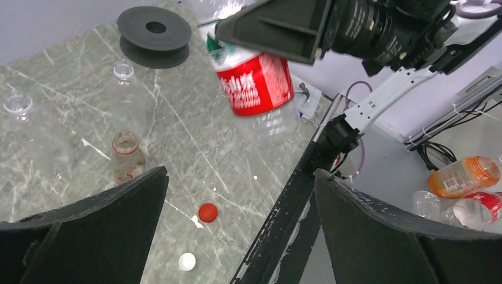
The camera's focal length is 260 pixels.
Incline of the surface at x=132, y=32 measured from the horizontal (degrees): 1
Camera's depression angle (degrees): 52
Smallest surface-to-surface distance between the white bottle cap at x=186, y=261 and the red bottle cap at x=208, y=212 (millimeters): 69
